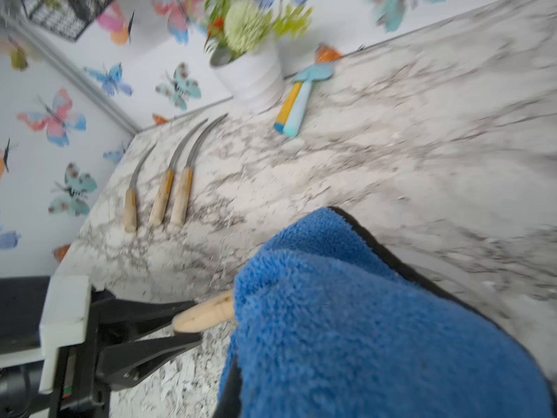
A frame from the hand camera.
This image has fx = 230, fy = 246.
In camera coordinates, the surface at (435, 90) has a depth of 33.6 cm.
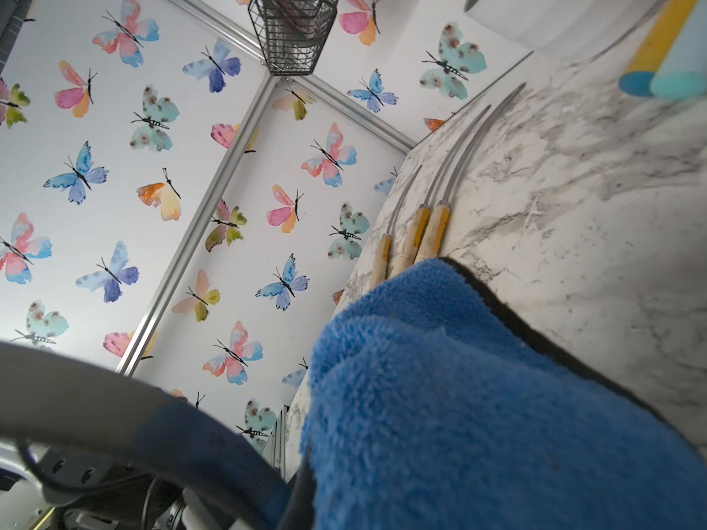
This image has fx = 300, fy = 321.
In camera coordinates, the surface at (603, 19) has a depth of 24.5 cm.
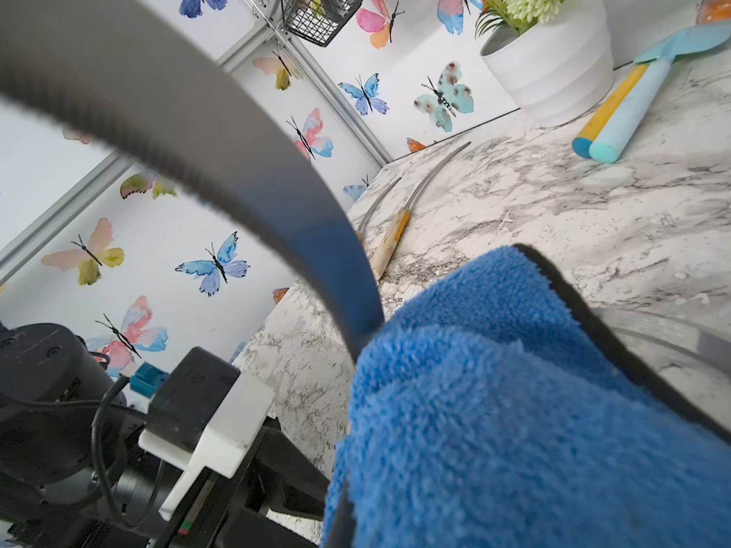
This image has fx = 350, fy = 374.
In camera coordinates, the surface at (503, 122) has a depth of 53.2 cm.
